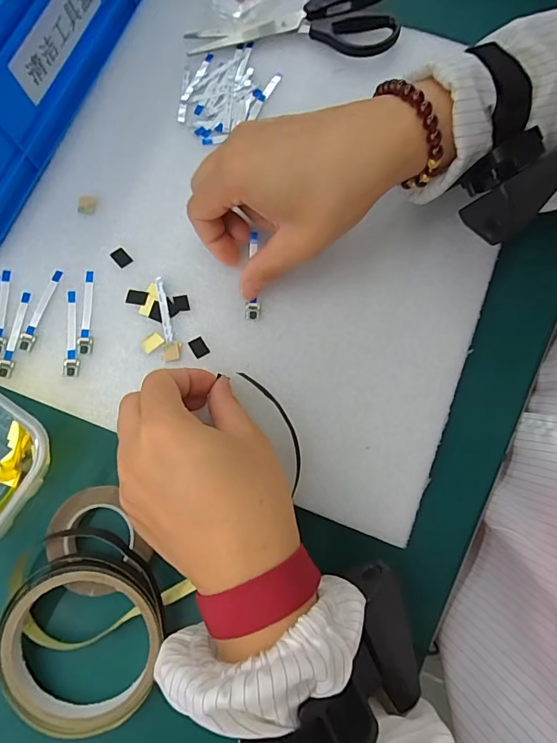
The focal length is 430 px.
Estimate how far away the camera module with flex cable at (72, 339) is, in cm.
29.0
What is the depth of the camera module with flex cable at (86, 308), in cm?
29.3
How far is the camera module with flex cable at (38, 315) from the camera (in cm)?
29.2
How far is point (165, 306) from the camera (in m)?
0.291
